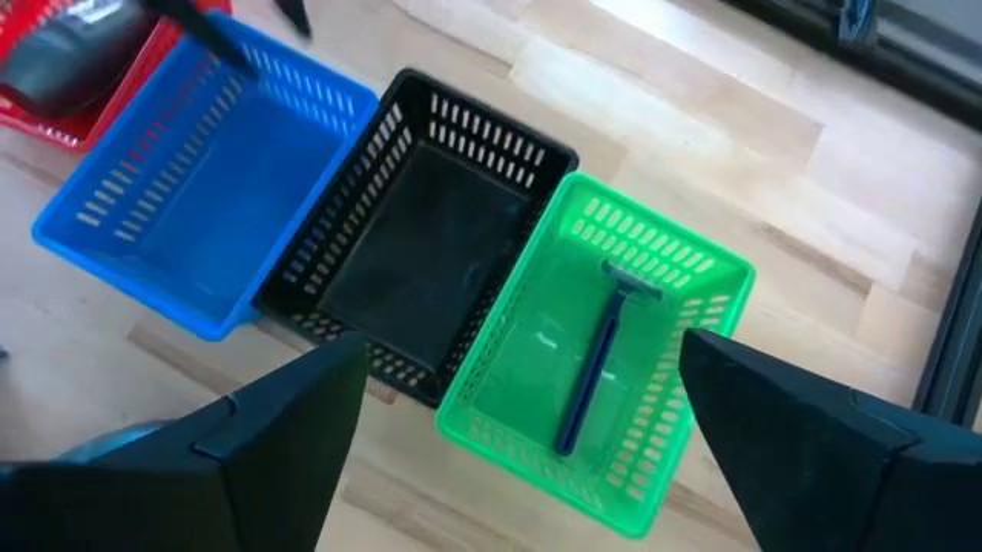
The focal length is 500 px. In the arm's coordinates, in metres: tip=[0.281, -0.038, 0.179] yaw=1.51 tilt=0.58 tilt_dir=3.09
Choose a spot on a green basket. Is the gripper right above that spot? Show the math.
Green basket: pixel (502, 408)
Where the gripper would land: (507, 376)
Gap right in the picture ≈ -0.003 m
Gap up in the picture ≈ -0.019 m
Picture right, in the arm's axes = (cos(yaw), sin(yaw)) = (cos(1.51), sin(1.51)) = (0.061, 0.998)
Picture up, in the arm's axes = (-sin(yaw), cos(yaw)) = (-0.998, 0.061)
Move = gap right * picture right + gap up * picture up = -0.003 * (0.061, 0.998) + (-0.019) * (-0.998, 0.061) = (0.019, -0.004) m
New position = tip + move = (0.281, -0.038) + (0.019, -0.004) = (0.300, -0.042) m
Length of the move = sqrt(0.019^2 + (-0.004)^2) = 0.019 m
Lined up (within 0.02 m)? 0.019 < 0.02, so yes
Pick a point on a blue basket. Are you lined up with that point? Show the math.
Blue basket: pixel (175, 213)
Where the gripper would land: (507, 376)
Gap right in the picture ≈ -0.204 m
Gap up in the picture ≈ 0.097 m
Picture right, in the arm's axes = (cos(yaw), sin(yaw)) = (cos(1.51), sin(1.51)) = (0.061, 0.998)
Picture up, in the arm's axes = (-sin(yaw), cos(yaw)) = (-0.998, 0.061)
Move = gap right * picture right + gap up * picture up = -0.204 * (0.061, 0.998) + 0.097 * (-0.998, 0.061) = (-0.109, -0.198) m
New position = tip + move = (0.281, -0.038) + (-0.109, -0.198) = (0.172, -0.236) m
Length of the move = sqrt((-0.109)^2 + (-0.198)^2) = 0.226 m
Lined up (within 0.02 m)? 0.226 >= 0.02, so no
